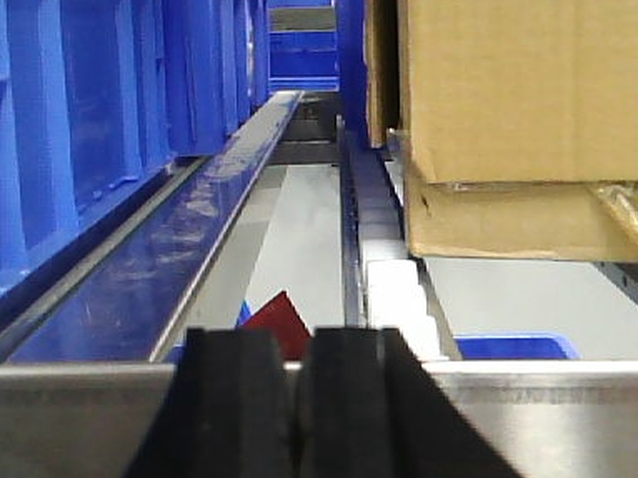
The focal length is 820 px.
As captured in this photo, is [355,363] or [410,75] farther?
[410,75]

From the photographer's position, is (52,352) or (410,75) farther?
(410,75)

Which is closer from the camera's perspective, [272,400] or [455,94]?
[272,400]

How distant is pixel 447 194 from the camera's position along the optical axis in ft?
1.178

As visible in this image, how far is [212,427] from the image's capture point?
94 mm

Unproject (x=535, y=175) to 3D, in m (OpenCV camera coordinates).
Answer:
(0.090, -0.026, 0.345)

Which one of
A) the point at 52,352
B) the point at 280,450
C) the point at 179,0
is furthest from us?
the point at 179,0

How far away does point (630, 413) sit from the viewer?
0.190 m

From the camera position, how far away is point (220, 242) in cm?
34.5

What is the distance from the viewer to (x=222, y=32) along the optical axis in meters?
0.682

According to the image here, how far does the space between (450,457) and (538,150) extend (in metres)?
0.273

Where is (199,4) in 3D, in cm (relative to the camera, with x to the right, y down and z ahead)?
(-9.6, -18.8, 64.7)

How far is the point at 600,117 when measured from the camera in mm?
335

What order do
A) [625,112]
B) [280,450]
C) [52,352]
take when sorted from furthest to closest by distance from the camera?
[625,112], [52,352], [280,450]

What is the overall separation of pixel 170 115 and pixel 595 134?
40.0 cm

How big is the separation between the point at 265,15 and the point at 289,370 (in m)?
0.894

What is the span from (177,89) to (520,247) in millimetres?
376

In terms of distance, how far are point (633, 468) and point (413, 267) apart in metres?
0.180

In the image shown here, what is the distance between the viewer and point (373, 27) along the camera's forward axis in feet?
1.206

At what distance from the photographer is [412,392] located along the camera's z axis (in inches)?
3.95

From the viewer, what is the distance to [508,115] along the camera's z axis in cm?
34.0

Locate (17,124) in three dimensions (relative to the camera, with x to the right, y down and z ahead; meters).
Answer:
(-0.123, -0.047, 0.333)

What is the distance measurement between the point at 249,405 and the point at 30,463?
128 millimetres
